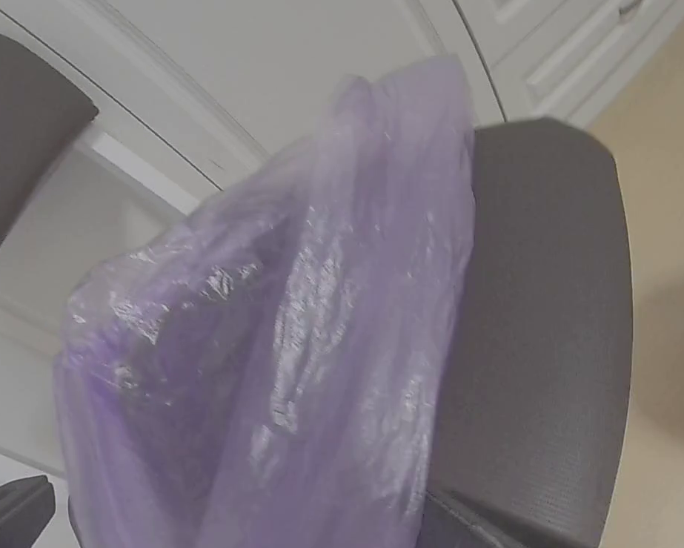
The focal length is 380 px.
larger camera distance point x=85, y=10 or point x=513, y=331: Point x=85, y=10.
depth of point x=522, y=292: 6.6 inches.
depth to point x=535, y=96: 23.8 inches.
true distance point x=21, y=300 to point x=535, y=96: 33.7 inches.
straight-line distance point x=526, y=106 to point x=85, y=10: 25.2 inches.
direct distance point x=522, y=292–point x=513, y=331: 0.7 inches.
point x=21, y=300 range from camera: 16.1 inches.
